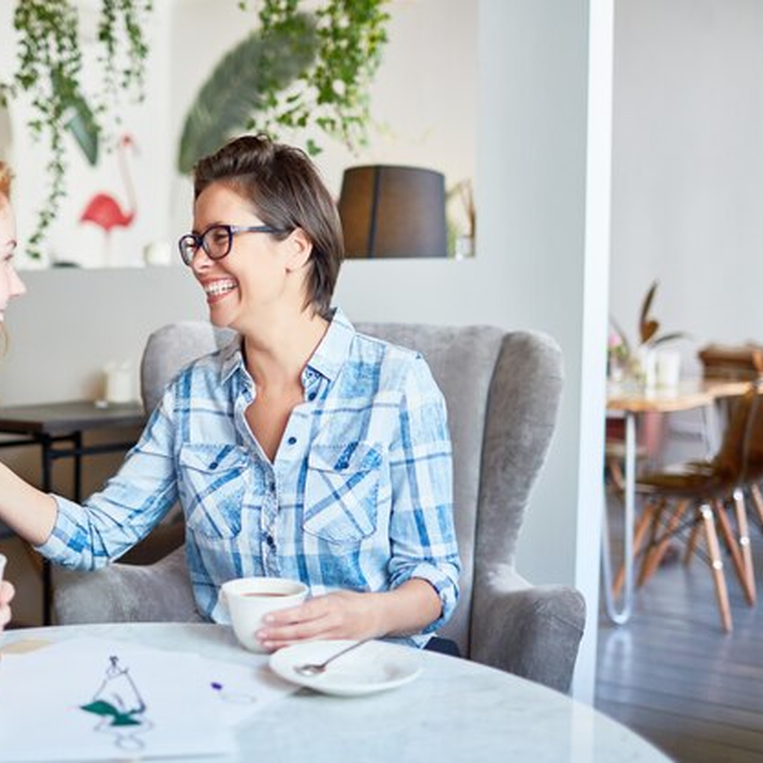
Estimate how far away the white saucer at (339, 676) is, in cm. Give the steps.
Edge pixels: (267, 667), (422, 667)
Physical size ~ 14.7 cm
Size in the image = 422 - 267 = 155 px
Focal length ~ 1180 px
Distance = focal length * physical size / size in the image = 1180 * 14.7 / 155 = 111.9 cm
